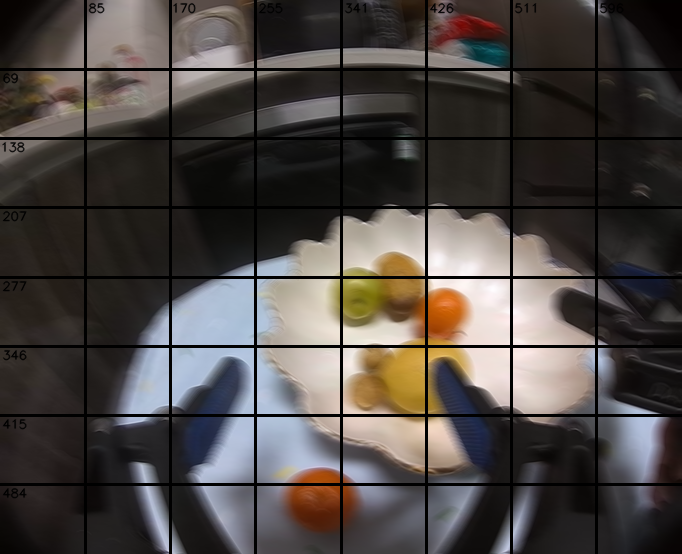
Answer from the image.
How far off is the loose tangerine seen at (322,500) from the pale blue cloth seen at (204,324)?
Roughly 0.237 m.
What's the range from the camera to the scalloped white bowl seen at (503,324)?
Roughly 0.226 m.
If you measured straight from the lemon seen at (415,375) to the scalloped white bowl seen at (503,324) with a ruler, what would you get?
Roughly 0.142 m.
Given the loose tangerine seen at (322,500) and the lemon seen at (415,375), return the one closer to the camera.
The loose tangerine.
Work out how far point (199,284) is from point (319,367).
Roughly 0.605 m.
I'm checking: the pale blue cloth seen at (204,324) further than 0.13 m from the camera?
Yes.
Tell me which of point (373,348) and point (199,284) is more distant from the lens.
Point (199,284).
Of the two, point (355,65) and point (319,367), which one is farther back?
Point (355,65).
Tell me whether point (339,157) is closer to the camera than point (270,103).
No.
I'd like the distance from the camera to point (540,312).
Roughly 0.204 m.
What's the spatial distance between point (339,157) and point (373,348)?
Roughly 0.521 m.
